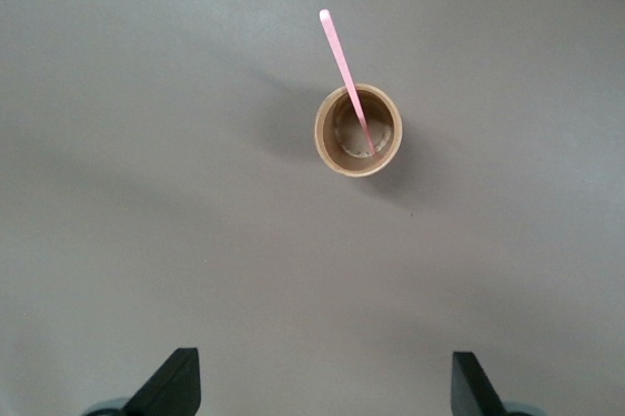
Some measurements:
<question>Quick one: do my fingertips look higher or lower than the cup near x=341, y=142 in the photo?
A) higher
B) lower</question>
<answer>B)</answer>
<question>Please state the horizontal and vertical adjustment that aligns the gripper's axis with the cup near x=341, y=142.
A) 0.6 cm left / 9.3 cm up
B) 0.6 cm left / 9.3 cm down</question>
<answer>A)</answer>
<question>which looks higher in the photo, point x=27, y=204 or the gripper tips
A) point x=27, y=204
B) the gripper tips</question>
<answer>A)</answer>
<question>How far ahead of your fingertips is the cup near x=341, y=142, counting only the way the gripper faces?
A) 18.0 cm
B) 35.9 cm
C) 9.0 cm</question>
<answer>B)</answer>
